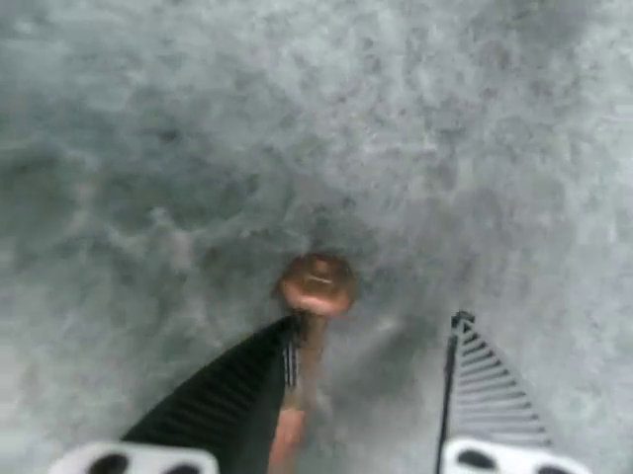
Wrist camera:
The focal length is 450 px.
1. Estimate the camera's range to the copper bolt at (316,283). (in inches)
Roughly 4.5 inches.
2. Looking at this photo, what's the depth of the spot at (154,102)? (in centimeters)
Looks like 10.0 centimeters.
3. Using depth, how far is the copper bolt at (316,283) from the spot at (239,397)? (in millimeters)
They're about 35 millimeters apart.
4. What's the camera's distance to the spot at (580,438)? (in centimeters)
Its depth is about 17.8 centimeters.
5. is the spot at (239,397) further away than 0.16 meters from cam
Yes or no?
no
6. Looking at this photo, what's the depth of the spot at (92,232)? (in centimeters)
Estimated at 10.9 centimeters.
